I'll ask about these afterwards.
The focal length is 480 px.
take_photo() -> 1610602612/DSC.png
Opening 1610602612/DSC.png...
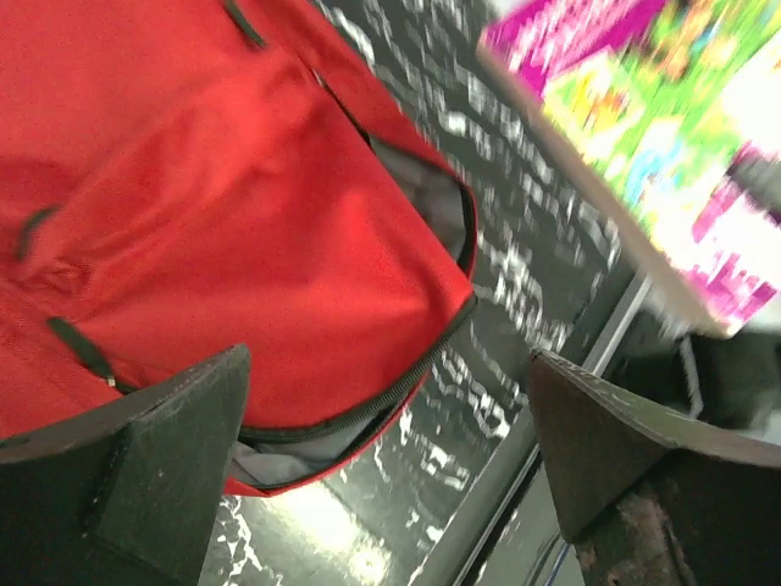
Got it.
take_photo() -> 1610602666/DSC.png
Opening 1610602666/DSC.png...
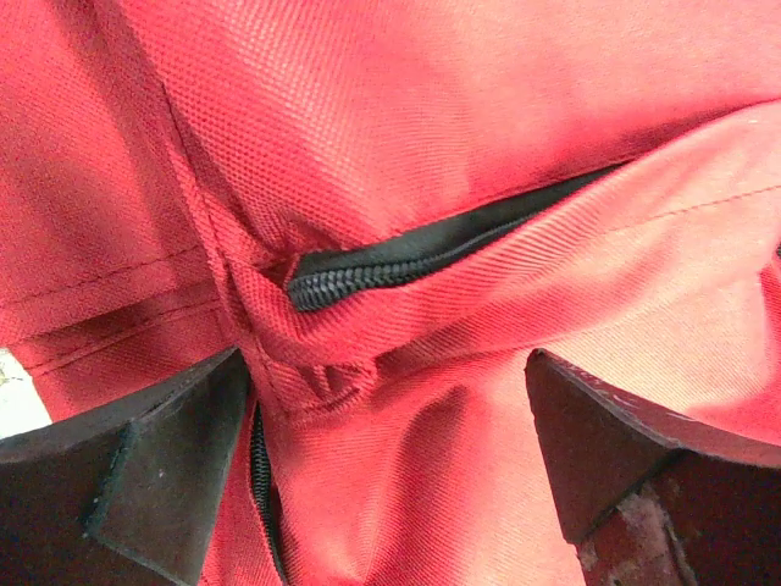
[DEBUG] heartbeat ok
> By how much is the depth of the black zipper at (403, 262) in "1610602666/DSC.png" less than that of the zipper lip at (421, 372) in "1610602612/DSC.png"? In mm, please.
151
